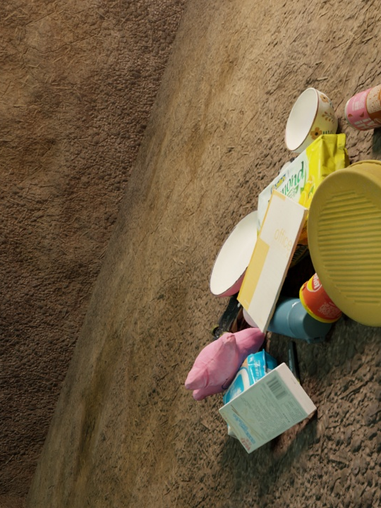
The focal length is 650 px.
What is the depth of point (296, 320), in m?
1.01
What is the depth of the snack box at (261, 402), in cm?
98.8
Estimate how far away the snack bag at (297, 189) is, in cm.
107.5
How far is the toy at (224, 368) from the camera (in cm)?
113.2
